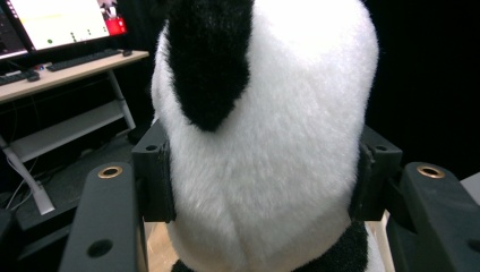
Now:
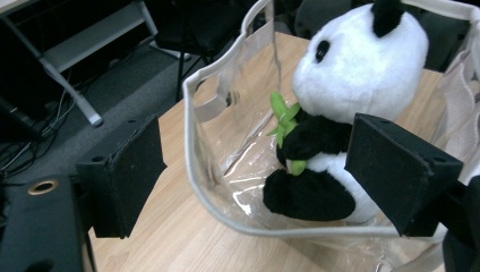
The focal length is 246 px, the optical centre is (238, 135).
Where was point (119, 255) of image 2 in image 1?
out of view
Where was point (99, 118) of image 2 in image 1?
[52, 210]
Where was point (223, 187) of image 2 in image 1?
out of view
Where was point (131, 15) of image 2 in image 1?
[112, 111]
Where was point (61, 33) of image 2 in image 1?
[36, 125]
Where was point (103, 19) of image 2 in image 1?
[82, 114]
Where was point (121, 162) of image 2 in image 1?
on the gripper
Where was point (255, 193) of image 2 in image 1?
out of view
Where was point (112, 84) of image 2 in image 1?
[79, 175]
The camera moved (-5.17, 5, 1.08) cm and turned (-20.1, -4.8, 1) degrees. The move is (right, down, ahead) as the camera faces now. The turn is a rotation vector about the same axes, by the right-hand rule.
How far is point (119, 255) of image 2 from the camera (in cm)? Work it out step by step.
In image 1: out of view, so can't triangulate
Depth ≈ 33.4 cm
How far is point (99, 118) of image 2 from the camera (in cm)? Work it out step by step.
In image 1: (52, 210)
Lens distortion: small
Without the rotation = (52, 210) rotated by (20.1, 4.8, -1) degrees = (90, 123)
Parallax in x = 90 - 99 = -9 px, too small to triangulate
Depth ≈ 150.7 cm
